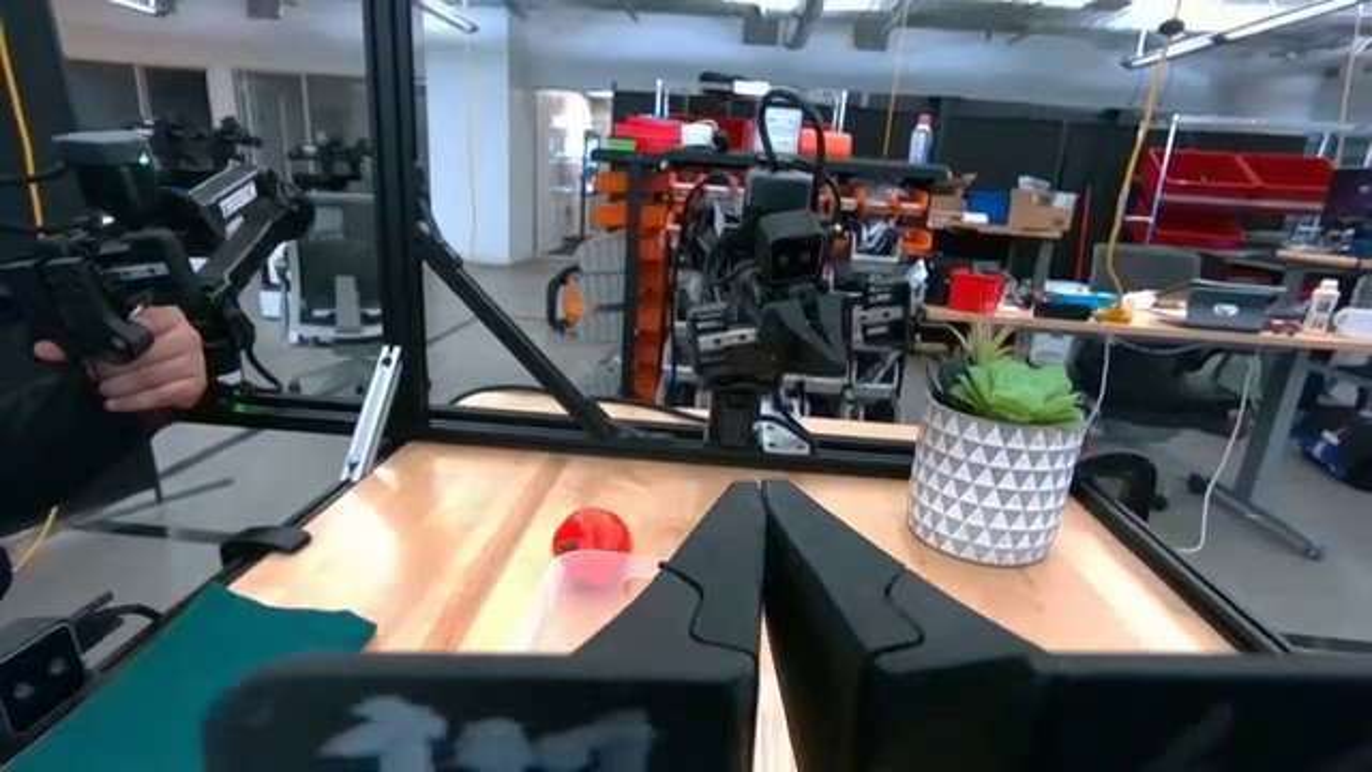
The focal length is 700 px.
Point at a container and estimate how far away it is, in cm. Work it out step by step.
Location: (974, 288)
Edges: (949, 287), (1002, 296)
Size in the image = √((1002 - 949)² + (296 - 287)²) = 54 px
Physical size ≈ 17.0 cm
Depth = focal length · physical size / size in the image = 700 · 17.0 / 54 = 220.4 cm
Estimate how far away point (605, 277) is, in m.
2.767
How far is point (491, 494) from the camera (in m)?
0.661
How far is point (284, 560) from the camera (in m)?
0.531
